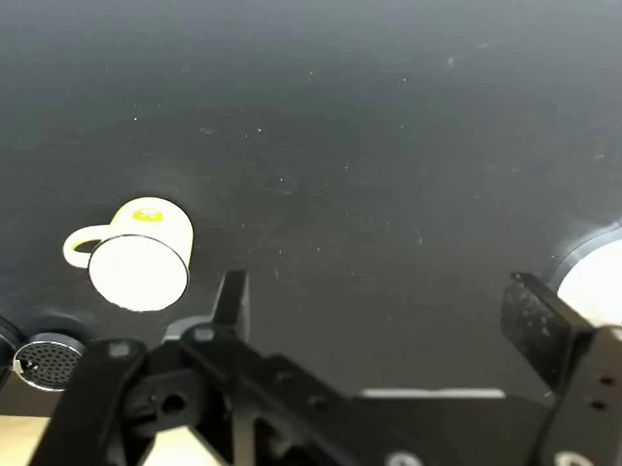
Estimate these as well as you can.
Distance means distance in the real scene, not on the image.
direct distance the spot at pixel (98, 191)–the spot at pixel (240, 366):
18.0 inches
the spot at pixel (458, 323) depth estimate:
25.9 inches
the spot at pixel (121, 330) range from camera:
24.0 inches
